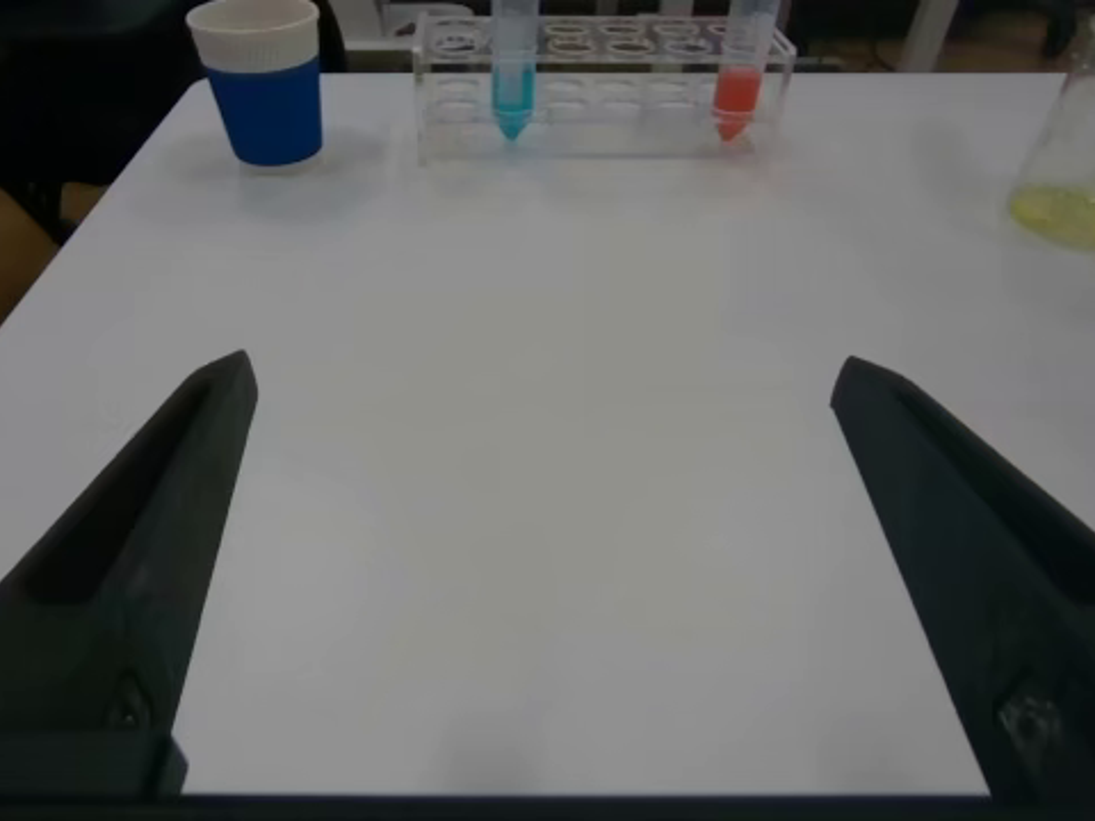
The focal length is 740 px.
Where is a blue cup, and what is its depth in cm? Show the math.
Position in the image: (254, 35)
Edges: (210, 85), (317, 82)
Apparent size = √((317 − 210)² + (85 − 82)²) = 107 px
Actual size ≈ 6.4 cm
Depth = focal length × actual size ÷ apparent size = 740 × 6.4 ÷ 107 = 44.3 cm
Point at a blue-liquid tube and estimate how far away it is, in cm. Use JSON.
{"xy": [516, 80], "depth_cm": 46.4}
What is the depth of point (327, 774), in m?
0.21
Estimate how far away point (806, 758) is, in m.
0.22
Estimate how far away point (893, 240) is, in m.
0.42
